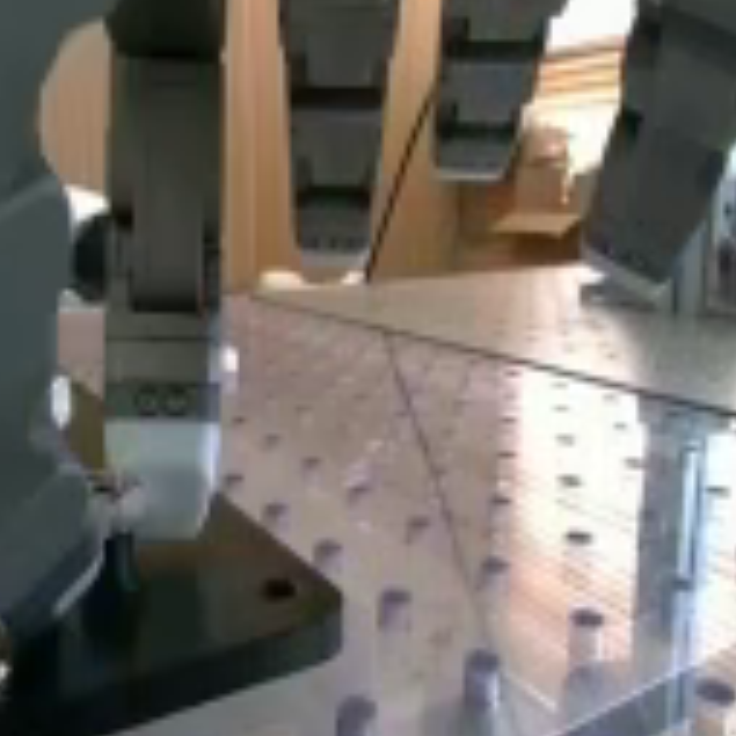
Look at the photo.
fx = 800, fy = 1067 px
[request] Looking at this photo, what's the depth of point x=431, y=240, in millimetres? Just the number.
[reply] 3454
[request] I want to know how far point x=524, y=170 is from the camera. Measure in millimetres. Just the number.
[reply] 3392
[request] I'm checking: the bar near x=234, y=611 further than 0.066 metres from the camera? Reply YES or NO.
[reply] YES
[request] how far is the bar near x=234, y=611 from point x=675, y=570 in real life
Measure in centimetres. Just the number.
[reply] 9.0
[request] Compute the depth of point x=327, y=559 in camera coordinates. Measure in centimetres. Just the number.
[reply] 16.5
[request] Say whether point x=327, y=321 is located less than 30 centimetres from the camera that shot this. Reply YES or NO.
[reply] NO
